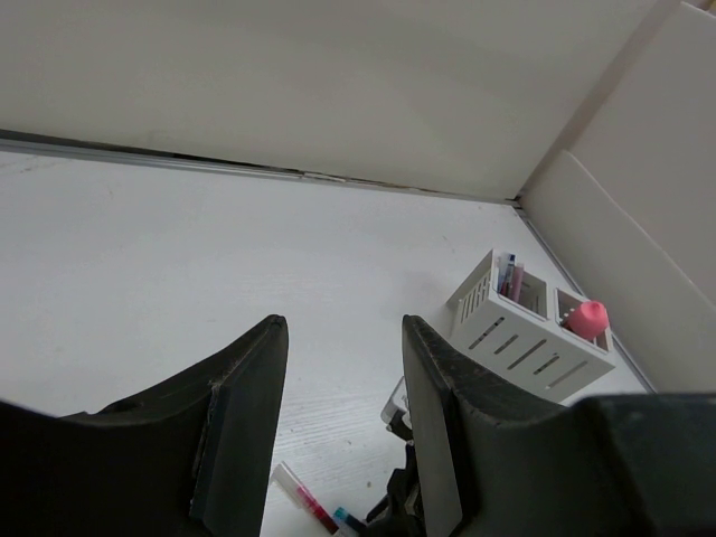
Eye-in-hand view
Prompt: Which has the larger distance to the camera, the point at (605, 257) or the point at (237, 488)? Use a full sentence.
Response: Ranking the point at (605, 257) and the point at (237, 488) by depth, the farther comes out as the point at (605, 257).

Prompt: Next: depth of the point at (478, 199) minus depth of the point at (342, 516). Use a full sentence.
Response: The offset in depth of the point at (478, 199) relative to the point at (342, 516) is 22.2 inches.

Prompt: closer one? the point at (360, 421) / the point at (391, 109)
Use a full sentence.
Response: The point at (360, 421) and the point at (391, 109) differ in depth, and the closer of them is the point at (360, 421).

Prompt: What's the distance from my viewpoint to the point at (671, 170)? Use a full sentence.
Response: The camera is separated from the point at (671, 170) by 30.4 inches.

